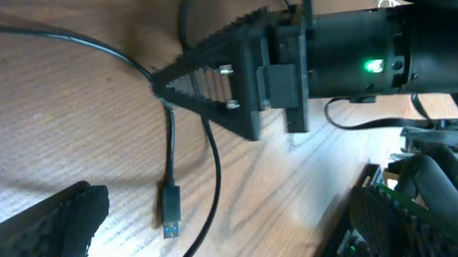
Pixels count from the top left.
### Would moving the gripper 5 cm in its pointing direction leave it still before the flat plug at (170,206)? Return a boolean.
true

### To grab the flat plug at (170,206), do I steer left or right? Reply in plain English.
For the flat plug at (170,206), it's left.

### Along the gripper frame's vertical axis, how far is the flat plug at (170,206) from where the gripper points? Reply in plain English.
Just 10.4 cm down.

